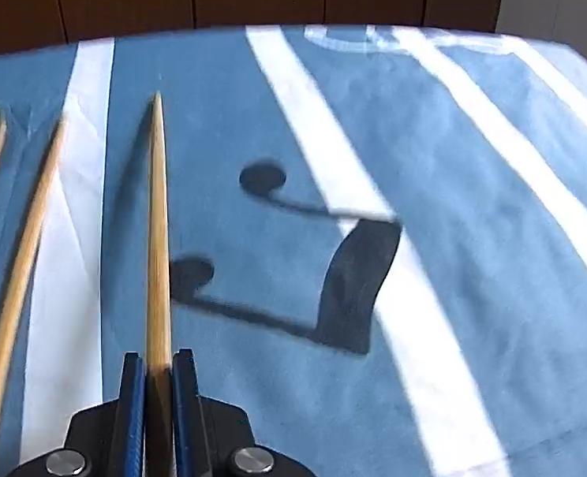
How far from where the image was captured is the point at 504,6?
1.593 metres

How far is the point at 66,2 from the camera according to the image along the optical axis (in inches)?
44.63

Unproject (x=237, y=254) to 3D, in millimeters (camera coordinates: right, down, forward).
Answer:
(-23, 6, 200)

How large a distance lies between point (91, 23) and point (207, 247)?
1.289m

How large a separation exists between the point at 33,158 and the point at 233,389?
168 mm

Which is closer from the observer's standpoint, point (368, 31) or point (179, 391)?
point (179, 391)

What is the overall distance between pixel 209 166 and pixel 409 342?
5.07 inches

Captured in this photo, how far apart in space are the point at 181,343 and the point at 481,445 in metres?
0.115

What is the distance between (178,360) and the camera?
0.370 ft

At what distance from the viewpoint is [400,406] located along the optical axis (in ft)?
0.525

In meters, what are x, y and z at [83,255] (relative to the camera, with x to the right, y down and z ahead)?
(-0.087, 0.007, 0.189)

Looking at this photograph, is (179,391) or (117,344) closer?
(179,391)

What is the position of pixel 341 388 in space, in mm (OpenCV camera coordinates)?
(18, 51, 163)

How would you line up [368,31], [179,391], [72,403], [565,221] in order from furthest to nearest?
[368,31] > [565,221] > [72,403] > [179,391]

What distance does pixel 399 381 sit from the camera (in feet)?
0.546

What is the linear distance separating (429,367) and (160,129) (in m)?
0.177

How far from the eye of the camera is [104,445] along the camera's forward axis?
3.21 inches

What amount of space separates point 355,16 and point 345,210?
4.783 ft

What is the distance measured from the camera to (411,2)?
1501mm

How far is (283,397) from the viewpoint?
0.158 meters

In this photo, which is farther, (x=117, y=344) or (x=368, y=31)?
(x=368, y=31)

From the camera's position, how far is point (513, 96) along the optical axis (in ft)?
1.121

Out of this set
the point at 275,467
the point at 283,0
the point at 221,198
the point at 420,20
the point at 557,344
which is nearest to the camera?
the point at 275,467
